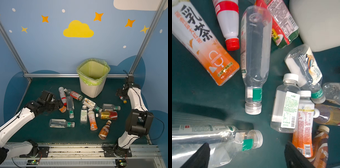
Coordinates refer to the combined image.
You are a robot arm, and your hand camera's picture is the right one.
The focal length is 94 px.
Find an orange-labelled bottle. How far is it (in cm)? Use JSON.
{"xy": [201, 43], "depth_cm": 15.8}
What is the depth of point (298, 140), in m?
0.284
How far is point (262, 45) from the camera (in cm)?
18.7
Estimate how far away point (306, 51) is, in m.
0.245
